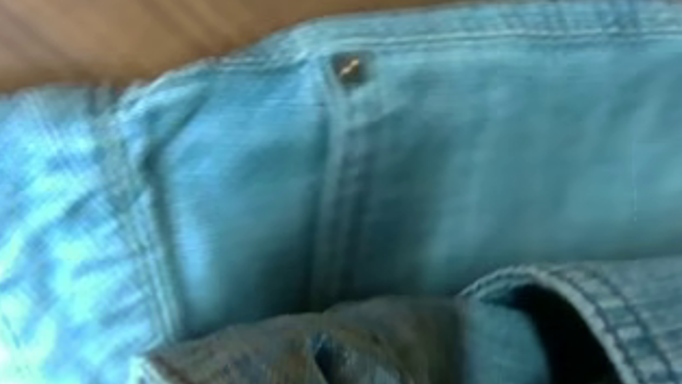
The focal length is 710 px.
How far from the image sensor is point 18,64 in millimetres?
156

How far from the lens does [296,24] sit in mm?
169

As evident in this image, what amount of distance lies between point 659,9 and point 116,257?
15.9 cm

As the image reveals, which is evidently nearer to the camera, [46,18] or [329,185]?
[46,18]

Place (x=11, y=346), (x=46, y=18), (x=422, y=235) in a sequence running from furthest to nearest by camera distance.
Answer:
(x=422, y=235) > (x=11, y=346) > (x=46, y=18)

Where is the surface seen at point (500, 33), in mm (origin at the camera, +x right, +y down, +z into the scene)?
(41, -41, 184)

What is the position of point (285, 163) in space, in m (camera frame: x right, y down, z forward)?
(-0.014, -0.007, 0.185)

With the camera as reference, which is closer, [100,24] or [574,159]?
[100,24]

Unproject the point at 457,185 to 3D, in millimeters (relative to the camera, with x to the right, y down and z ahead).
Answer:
(33, -2, 201)

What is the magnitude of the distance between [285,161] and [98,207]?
0.155ft

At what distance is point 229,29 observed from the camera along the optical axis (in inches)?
6.49

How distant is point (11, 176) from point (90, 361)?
54 mm

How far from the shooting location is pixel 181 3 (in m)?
0.160

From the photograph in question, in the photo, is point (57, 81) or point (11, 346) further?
point (11, 346)

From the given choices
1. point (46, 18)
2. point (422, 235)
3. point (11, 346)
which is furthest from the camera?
point (422, 235)

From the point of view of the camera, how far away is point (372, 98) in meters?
0.181

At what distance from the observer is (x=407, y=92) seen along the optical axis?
0.183 meters

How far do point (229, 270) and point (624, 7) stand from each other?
12.8 cm

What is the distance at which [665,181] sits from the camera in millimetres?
222

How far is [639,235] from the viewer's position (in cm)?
22.7

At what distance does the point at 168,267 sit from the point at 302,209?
0.039m

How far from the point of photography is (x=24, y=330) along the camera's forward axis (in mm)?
181

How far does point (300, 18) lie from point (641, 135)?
112 mm
